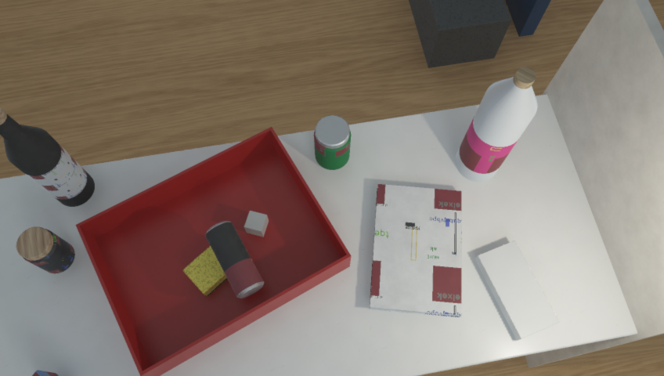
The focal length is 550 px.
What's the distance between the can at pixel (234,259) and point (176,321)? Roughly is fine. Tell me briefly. About 7 inches, straight-line.
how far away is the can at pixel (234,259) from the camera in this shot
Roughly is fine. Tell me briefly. The can at pixel (234,259) sits about 38 inches away.
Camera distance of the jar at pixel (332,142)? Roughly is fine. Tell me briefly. That's 40 inches.
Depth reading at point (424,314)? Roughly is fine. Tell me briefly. The depth is 40 inches.
